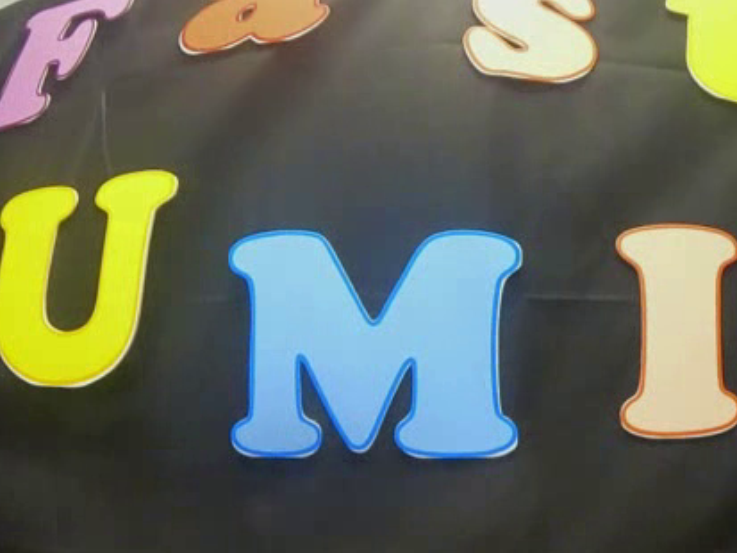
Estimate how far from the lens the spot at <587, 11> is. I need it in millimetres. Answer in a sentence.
The range from the camera to the spot at <587, 11> is 739 mm.

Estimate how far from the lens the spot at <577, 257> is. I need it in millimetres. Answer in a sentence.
The range from the camera to the spot at <577, 257> is 656 mm.

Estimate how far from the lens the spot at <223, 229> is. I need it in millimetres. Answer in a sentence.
The range from the camera to the spot at <223, 229> is 721 mm.

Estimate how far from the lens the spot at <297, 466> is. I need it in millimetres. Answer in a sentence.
The range from the camera to the spot at <297, 466> is 659 mm.

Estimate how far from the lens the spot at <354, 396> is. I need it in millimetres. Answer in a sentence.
The range from the camera to the spot at <354, 396> is 660 mm.

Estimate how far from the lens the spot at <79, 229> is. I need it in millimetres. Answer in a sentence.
The range from the camera to the spot at <79, 229> is 732 mm.

